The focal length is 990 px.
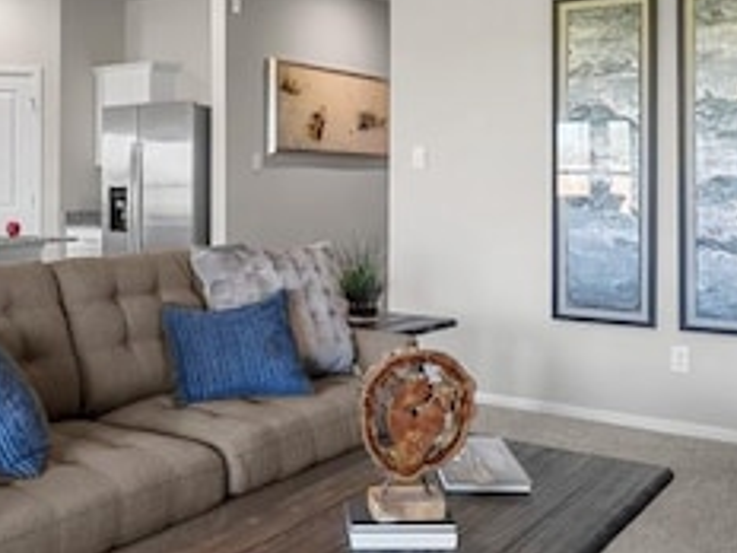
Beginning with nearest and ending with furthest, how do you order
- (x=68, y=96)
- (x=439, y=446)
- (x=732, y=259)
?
1. (x=439, y=446)
2. (x=732, y=259)
3. (x=68, y=96)

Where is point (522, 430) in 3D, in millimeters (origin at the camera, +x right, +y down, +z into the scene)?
(683, 674, 4601)

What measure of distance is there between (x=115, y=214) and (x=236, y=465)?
4.70m

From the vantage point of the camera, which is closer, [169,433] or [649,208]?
[169,433]

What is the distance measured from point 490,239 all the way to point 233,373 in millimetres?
2301

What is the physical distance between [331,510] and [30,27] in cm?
609

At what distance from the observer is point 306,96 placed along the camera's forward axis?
6.93 metres

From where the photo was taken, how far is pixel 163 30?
760 centimetres

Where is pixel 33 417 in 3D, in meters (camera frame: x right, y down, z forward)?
(-0.80, 0.33, 2.37)

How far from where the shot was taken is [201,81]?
7437 mm

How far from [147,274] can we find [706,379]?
8.50ft

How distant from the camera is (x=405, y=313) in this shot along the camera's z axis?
5395mm

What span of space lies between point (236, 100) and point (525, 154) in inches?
86.3

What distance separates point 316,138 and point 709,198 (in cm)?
326

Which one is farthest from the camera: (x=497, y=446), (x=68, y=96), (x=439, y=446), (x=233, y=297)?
(x=68, y=96)

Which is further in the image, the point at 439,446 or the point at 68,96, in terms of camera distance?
the point at 68,96

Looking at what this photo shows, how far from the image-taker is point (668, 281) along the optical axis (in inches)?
181

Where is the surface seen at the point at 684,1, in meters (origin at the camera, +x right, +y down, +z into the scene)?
(1.42, -1.24, 4.42)

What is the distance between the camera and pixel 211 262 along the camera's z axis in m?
3.43

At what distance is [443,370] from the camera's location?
2.04 meters

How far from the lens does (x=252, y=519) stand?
204 cm

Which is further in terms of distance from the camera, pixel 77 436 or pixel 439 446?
pixel 77 436

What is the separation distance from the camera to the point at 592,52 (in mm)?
4681
